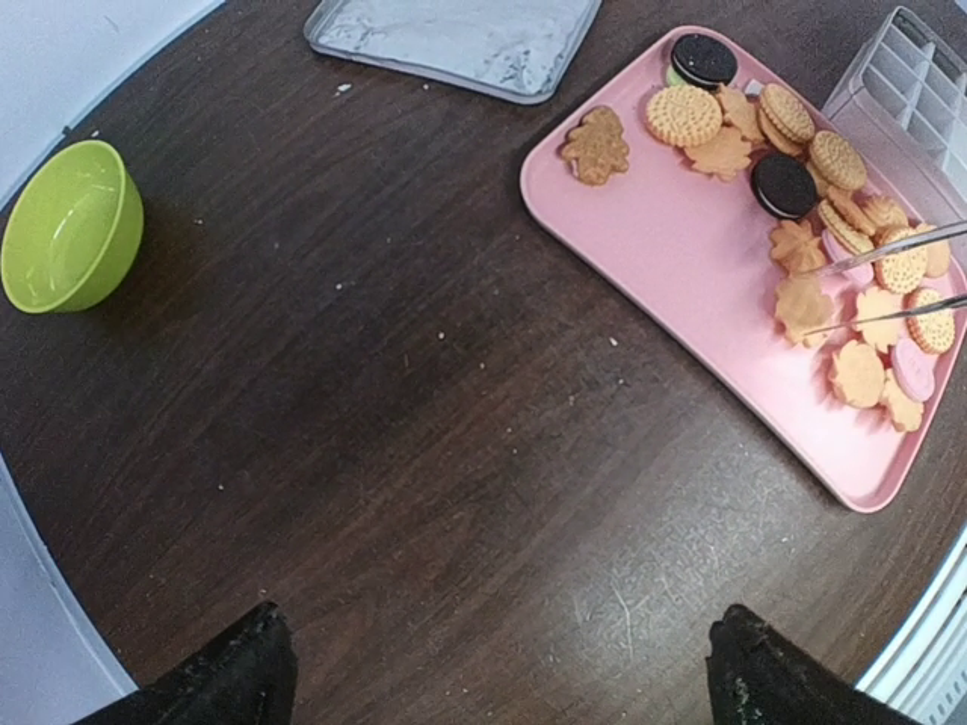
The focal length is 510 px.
Where would you grab the pink tray seen at (676, 237), its left or right side, to pull it out toward the nearest side edge of the image?
Answer:
right
Which side of the photo is the pink tray seen at (676, 237) on, right or left?
Answer:
right
